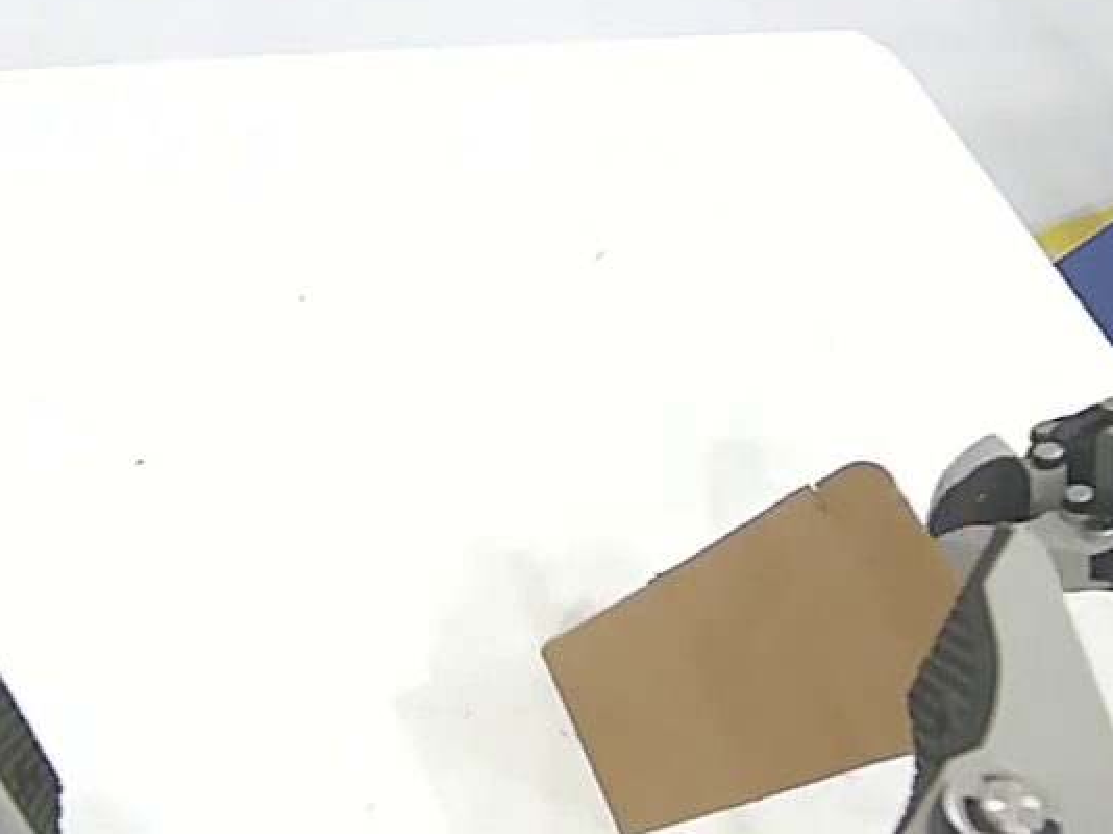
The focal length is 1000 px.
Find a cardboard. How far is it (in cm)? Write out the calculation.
Position in the image: (759, 672)
Edge pixels: (705, 549), (824, 776)
Apparent size = √((824 − 705)² + (776 − 549)²) = 256 px
Real size ≈ 8.0 cm
Depth = focal length × real size ÷ apparent size = 1000 × 8.0 ÷ 256 = 31.2 cm
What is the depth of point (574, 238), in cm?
52.9
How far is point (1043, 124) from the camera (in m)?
2.652
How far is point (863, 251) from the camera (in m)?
0.646
